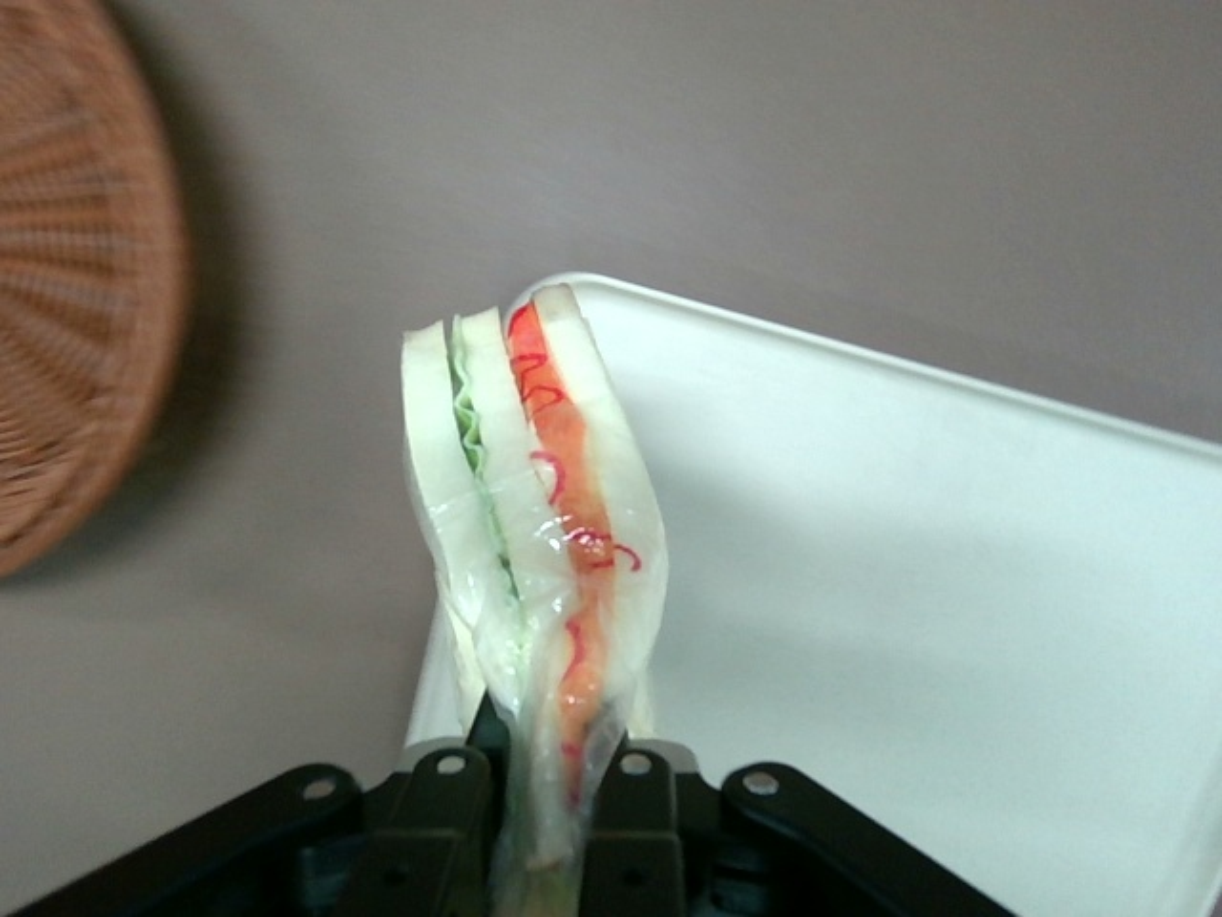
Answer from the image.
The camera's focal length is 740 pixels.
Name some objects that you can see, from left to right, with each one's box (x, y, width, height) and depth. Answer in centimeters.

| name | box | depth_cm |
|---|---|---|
| brown wicker basket | [0, 0, 185, 577] | 31.1 |
| white tray | [561, 275, 661, 642] | 33.0 |

